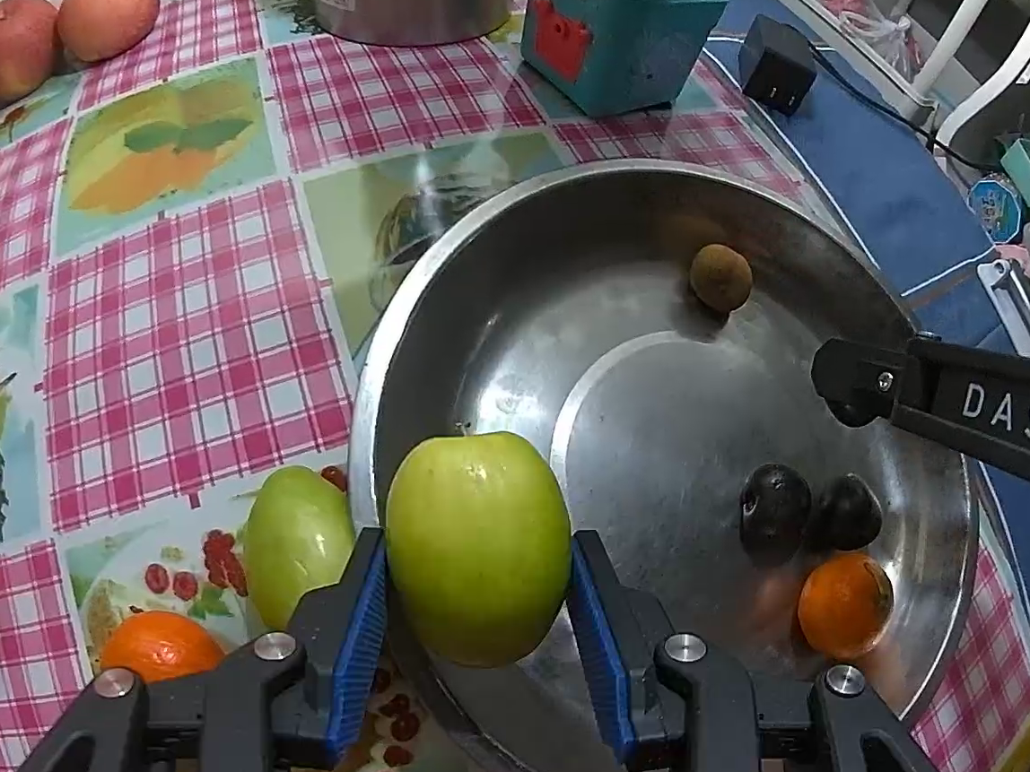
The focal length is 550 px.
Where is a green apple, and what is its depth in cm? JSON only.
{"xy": [480, 536], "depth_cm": 9.7}
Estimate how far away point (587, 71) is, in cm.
22.5
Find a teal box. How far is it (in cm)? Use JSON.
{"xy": [620, 22], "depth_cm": 19.1}
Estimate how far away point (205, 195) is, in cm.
21.1
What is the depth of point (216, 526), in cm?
16.1
